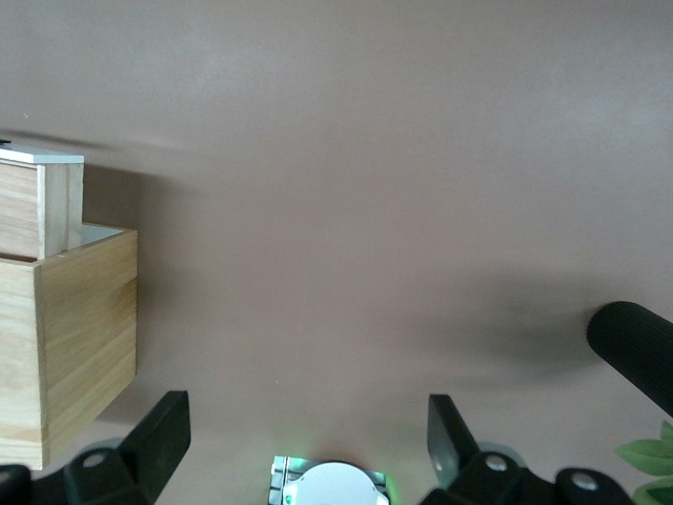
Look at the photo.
Q1. What would it take, sideways and vertically, for the arm to point at the drawer at [43, 205]?
A1. 30.4 cm to the left and 8.0 cm up to line up with the drawer at [43, 205].

Q2. What's the z-distance of the drawer at [43, 205] from the camera?
A2. It's roughly 43.2 cm from the lens.

